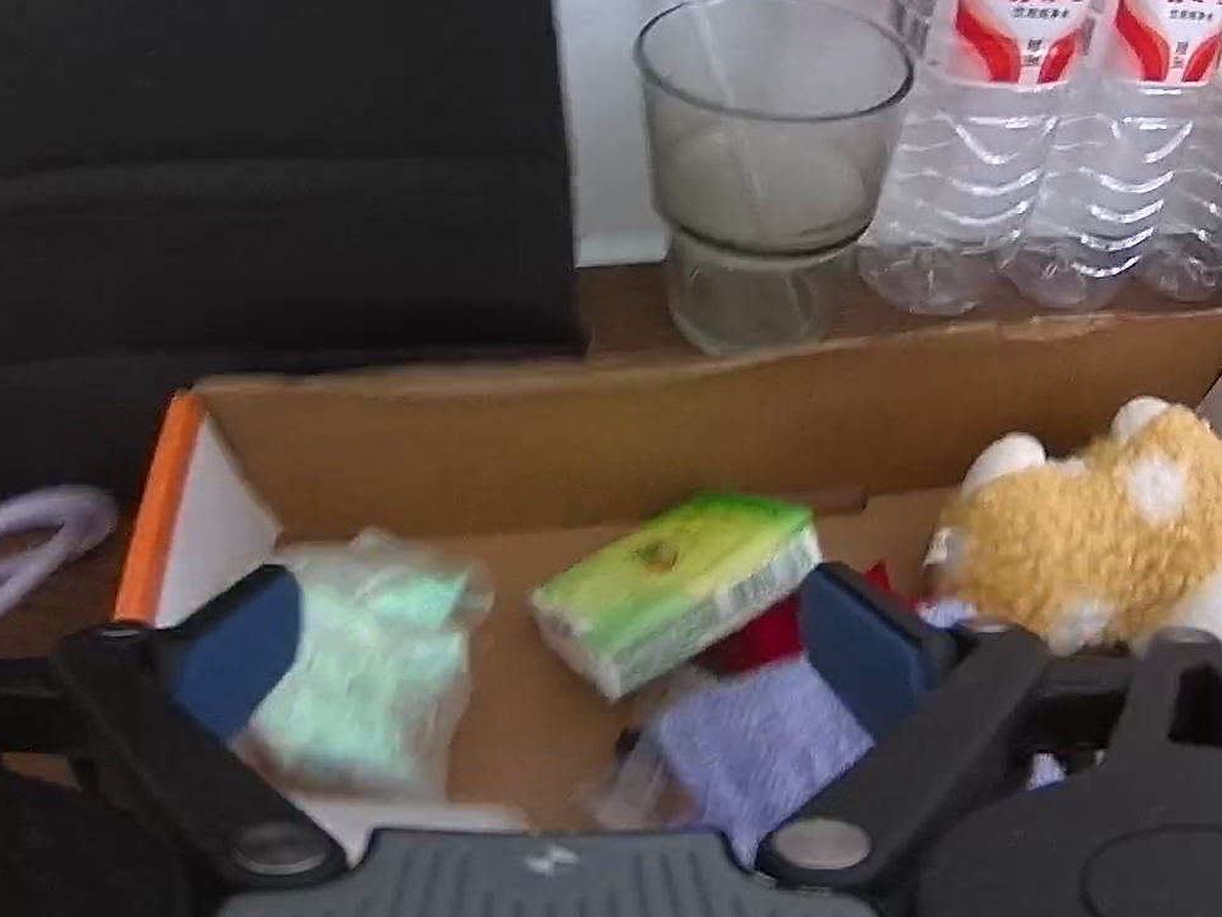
Q: When passing the green tissue pack over to the orange-and-white plush toy, does the object travel rightward in the photo?
A: no B: yes
A: B: yes
Q: After rotating the image 360 degrees, does the orange-and-white plush toy appear to the left of the green tissue pack?
A: yes B: no
A: B: no
